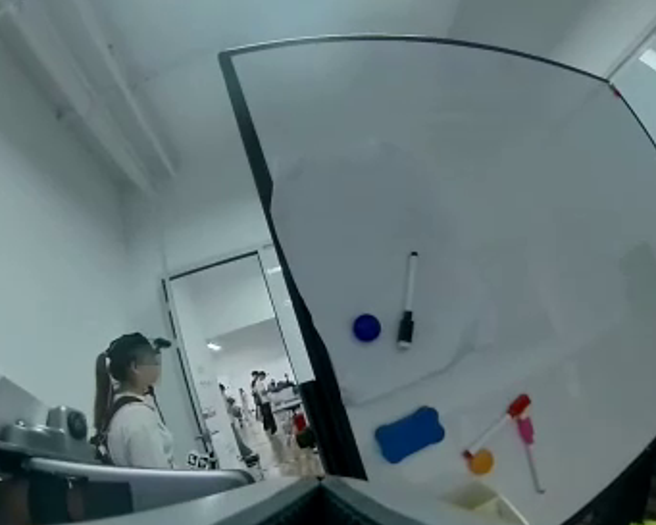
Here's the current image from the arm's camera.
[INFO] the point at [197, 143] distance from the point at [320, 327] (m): 3.0
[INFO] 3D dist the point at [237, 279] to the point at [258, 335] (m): 0.5
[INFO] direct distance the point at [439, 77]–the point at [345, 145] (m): 0.3
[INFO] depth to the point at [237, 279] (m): 2.6
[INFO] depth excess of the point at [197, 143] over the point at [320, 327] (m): 2.4
